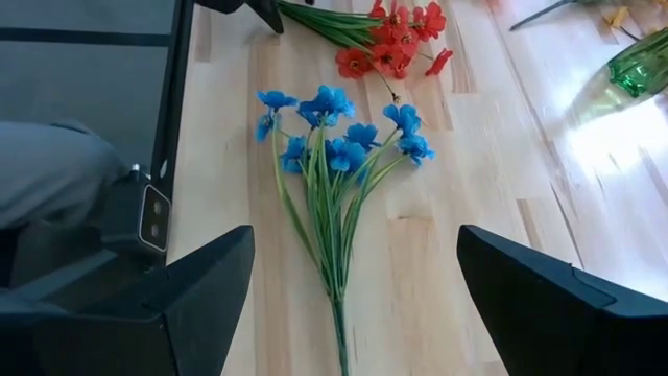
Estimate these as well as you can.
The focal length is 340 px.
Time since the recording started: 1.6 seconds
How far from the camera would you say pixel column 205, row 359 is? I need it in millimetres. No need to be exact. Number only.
73
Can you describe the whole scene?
Blue flowers with long green stems lie on a pale wooden surface between two dark gripper jaws. Red flowers lie near the top beside another dark object, and a shiny green glass-like object is at the upper right. The left side shows a dark edge and a blurry grey area beyond the table.
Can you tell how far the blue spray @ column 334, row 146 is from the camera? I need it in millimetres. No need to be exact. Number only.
286
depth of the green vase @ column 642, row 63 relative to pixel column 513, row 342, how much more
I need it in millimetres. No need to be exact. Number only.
304
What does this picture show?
It shows a gripper's view of a wooden tabletop with a bunch of blue flowers between its jaws and a bunch of red flowers farther away.
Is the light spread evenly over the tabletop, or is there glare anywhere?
There is bright glare on the right side of the tabletop.
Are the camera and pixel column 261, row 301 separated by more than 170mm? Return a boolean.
true
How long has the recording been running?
The recording has been running for 1.6 seconds.
